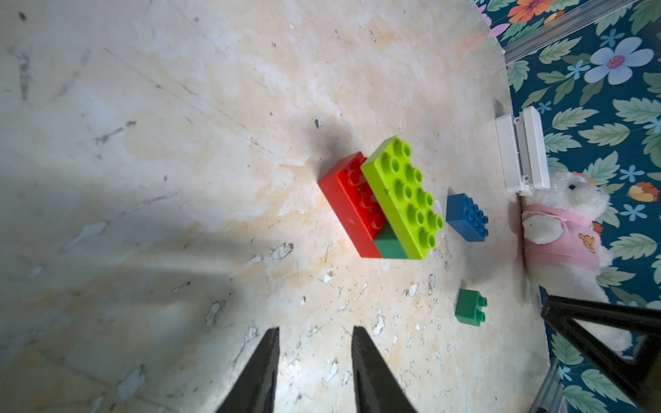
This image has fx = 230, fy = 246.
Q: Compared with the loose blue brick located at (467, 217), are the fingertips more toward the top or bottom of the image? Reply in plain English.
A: The fingertips are nearer the bottom of the image than the loose blue brick located at (467, 217).
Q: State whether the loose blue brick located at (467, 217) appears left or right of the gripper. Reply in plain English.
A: Right, judging by the image.
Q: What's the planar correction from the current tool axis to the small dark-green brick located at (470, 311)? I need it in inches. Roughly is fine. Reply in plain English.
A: Move 6 inches right and 5 inches down.
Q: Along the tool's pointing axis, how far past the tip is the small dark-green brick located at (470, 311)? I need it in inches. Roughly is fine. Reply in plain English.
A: 4 inches in the pointing direction.
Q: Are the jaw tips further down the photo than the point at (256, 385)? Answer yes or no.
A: No.
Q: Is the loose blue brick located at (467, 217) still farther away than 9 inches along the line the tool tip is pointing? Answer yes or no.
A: No.
